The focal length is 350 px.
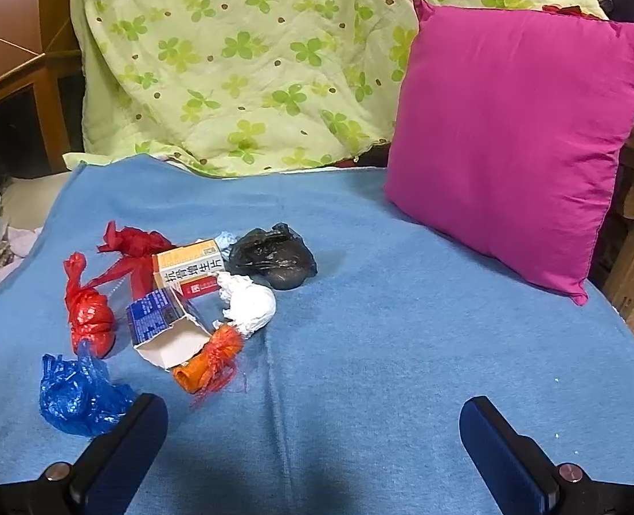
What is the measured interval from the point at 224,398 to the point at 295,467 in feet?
0.284

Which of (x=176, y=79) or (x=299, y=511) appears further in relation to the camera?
(x=176, y=79)

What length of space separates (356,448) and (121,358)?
25.0cm

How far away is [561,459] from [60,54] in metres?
1.350

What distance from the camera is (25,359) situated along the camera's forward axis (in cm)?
30.3

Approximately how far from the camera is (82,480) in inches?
2.16

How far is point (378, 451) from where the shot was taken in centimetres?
22.7

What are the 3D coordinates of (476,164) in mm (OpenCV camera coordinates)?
(193, -117, 389)

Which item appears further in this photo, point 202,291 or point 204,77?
point 204,77

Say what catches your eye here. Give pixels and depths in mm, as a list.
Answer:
- blue bag (76, 392): 211 mm
- orange scrap (208, 362): 275 mm
- green clover quilt (276, 31): 866 mm
- magenta pillow (511, 142): 342 mm

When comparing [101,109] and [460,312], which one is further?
[101,109]

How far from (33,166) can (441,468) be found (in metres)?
1.248

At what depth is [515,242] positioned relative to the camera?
37.9 centimetres

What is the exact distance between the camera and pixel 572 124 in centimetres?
28.3

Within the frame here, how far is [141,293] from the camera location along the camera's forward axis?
1.119ft

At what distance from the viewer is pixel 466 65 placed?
1.230 ft

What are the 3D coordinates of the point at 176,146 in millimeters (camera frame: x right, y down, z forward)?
(-375, -308, 869)

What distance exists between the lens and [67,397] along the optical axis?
0.208 m
